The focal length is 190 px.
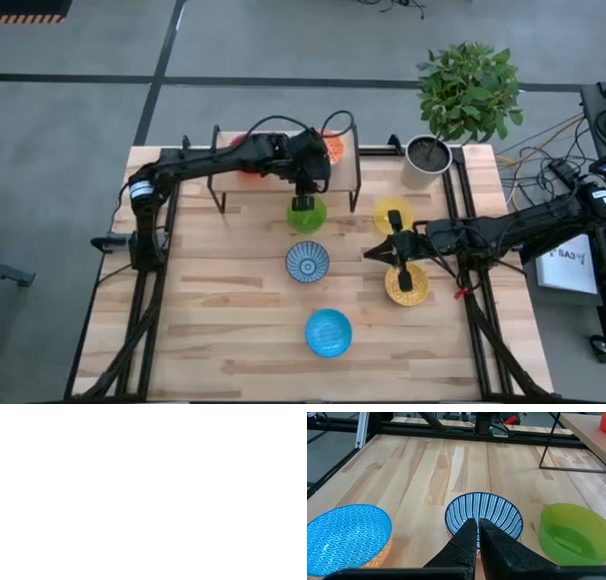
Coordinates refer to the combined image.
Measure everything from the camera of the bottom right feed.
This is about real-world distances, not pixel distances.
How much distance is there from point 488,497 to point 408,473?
0.23 meters

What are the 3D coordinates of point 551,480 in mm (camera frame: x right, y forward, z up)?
(239, 474, 39)

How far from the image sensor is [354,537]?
0.989 ft

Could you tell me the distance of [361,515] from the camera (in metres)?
0.31

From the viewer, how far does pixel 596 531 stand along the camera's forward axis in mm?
313

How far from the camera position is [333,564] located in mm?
266

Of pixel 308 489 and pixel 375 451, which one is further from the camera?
pixel 375 451

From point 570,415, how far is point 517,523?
306 mm

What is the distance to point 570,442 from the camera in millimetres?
636

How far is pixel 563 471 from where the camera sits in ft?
1.68

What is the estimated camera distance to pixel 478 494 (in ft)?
1.09

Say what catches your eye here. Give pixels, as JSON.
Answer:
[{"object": "blue-white bowl", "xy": [483, 515]}]

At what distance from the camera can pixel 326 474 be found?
45.4 cm

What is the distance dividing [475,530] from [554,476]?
18.67 inches

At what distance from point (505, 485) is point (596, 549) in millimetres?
218

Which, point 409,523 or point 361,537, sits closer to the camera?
point 361,537

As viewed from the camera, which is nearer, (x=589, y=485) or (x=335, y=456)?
(x=589, y=485)

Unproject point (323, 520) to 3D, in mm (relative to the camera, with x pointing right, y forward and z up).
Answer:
(-192, 281, -36)
